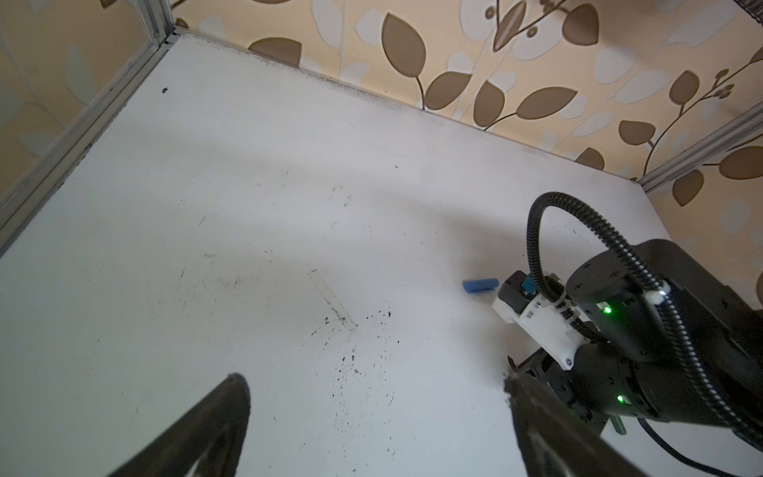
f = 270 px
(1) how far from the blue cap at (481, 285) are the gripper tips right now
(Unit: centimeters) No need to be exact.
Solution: 33 cm
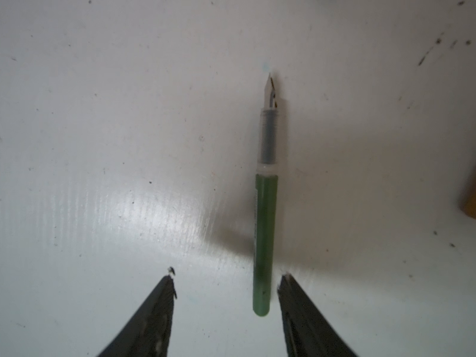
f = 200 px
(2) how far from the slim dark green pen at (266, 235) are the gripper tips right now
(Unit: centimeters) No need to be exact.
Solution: 3 cm
